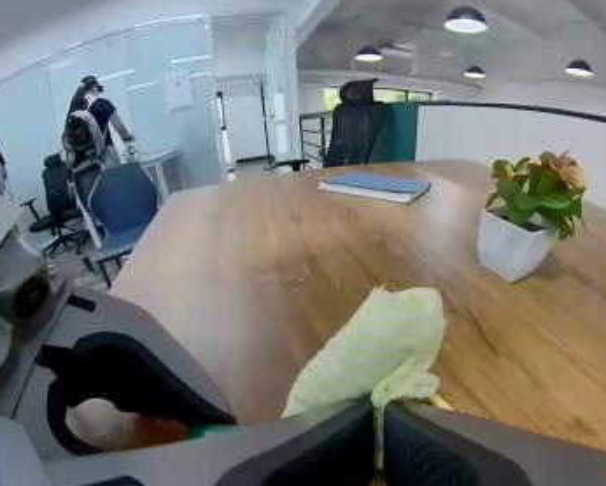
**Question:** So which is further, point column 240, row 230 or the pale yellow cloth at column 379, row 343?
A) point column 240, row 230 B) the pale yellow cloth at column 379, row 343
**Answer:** A) point column 240, row 230

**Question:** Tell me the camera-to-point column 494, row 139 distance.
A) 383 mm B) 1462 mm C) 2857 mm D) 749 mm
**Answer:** D) 749 mm

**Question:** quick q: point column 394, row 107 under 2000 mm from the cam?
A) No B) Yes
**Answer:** B) Yes

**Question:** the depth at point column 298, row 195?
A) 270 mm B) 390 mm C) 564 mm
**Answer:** C) 564 mm

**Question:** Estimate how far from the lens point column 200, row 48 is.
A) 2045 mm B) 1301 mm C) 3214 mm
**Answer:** C) 3214 mm

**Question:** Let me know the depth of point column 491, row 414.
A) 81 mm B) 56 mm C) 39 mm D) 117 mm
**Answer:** D) 117 mm

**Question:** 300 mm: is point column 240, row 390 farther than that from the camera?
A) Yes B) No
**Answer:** B) No

